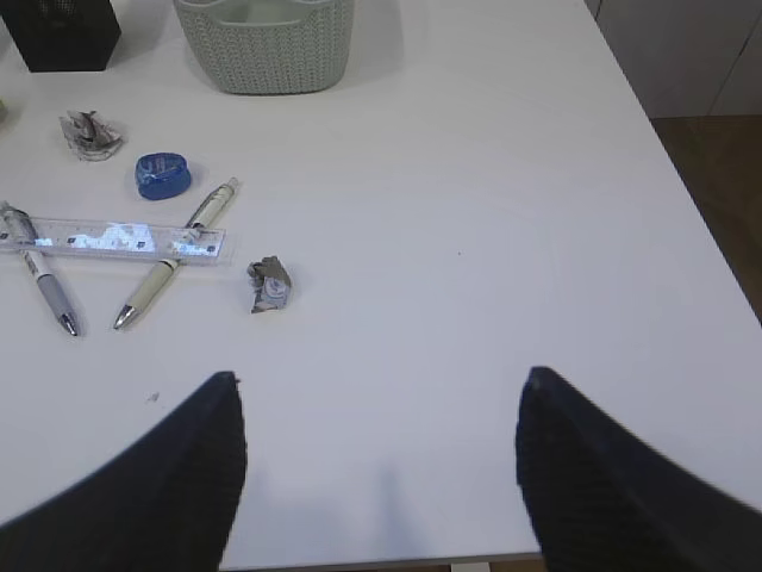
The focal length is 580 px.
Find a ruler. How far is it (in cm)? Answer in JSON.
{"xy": [97, 238], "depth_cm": 41.6}
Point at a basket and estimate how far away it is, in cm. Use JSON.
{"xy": [257, 47], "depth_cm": 49.3}
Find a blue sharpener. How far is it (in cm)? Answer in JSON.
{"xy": [162, 175], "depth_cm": 45.0}
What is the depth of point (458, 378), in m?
0.363
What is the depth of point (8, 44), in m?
0.596
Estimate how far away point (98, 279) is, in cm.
41.0
